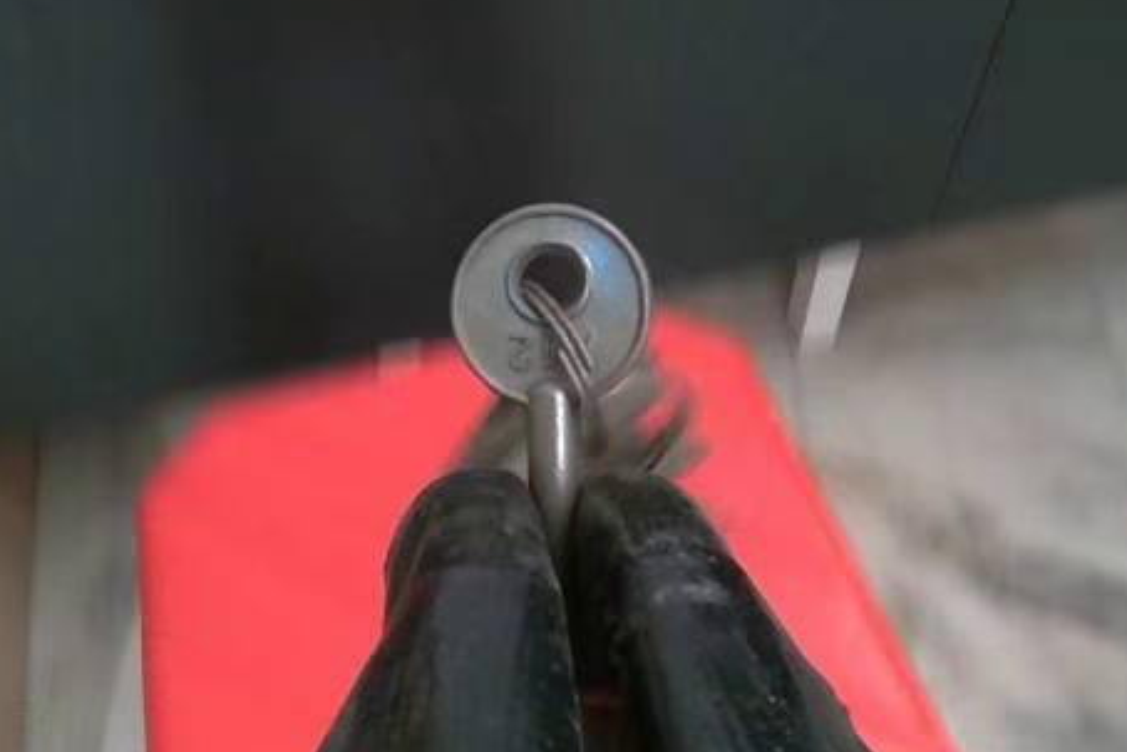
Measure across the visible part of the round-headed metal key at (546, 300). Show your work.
Real size ≈ 2.2 cm
Edges: (453, 312), (648, 288)
Size in pixels = √((648 − 453)² + (312 − 288)²) = 196 px
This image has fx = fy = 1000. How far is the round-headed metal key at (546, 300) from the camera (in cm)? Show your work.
Distance from the camera = focal length × real size / size in pixels = 1000 × 2.2 / 196 = 11.2 cm
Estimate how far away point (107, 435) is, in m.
1.00
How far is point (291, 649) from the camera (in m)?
0.37
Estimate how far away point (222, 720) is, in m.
0.35
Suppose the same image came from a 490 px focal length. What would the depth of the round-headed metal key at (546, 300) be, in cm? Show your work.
Distance from the camera = focal length × real size / size in pixels = 490 × 2.2 / 196 = 5.5 cm
